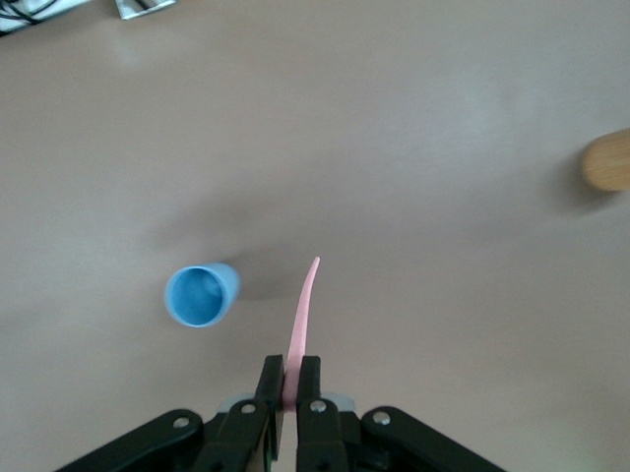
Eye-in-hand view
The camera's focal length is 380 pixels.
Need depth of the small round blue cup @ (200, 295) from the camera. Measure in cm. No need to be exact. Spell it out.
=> fifty-six centimetres
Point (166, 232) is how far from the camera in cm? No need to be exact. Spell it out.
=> fifty-nine centimetres
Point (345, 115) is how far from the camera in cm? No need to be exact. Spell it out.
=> fifty-five centimetres
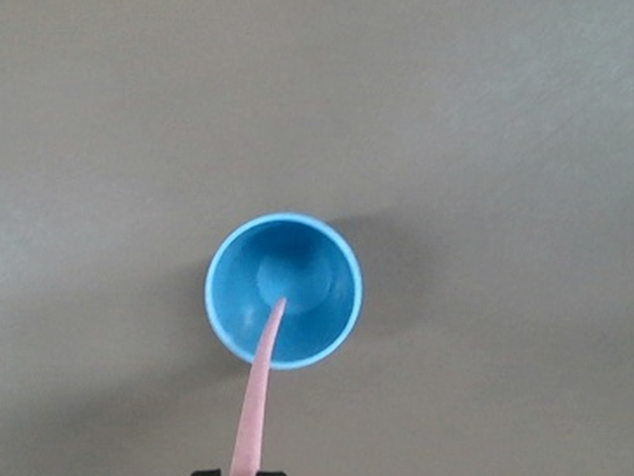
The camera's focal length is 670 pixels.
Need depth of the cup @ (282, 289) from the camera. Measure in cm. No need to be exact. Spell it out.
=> forty-three centimetres
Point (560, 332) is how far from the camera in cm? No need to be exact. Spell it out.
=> forty-four centimetres
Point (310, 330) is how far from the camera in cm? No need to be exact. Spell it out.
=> thirty-nine centimetres
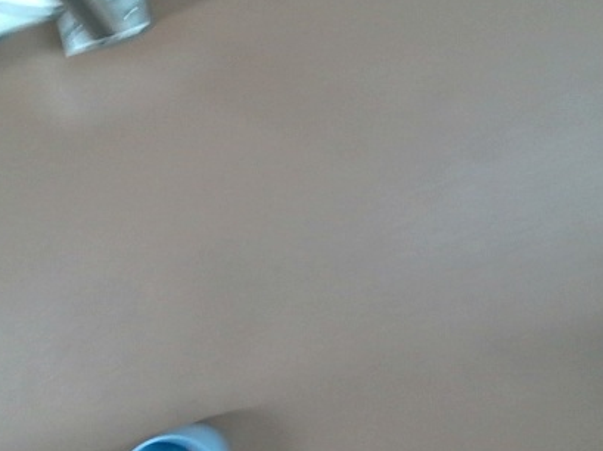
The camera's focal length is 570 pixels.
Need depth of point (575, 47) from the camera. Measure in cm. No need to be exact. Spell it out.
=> fifty-five centimetres
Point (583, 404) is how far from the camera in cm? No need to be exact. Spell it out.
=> fifty-one centimetres
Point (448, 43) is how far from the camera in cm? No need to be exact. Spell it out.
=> fifty-six centimetres
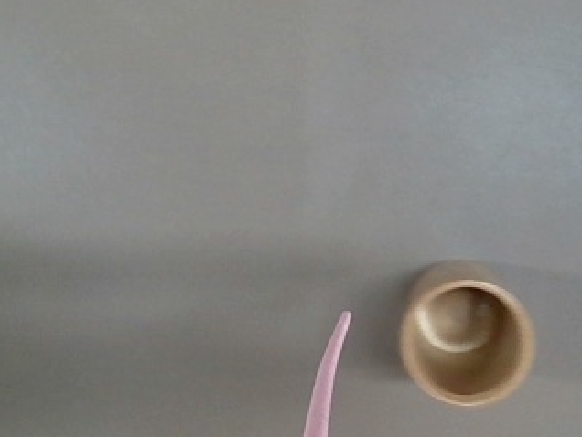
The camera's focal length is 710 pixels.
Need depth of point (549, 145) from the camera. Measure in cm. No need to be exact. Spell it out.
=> fifty-four centimetres
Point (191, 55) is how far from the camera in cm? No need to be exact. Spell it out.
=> fifty-eight centimetres
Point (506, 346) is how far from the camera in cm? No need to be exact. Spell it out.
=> forty-nine centimetres
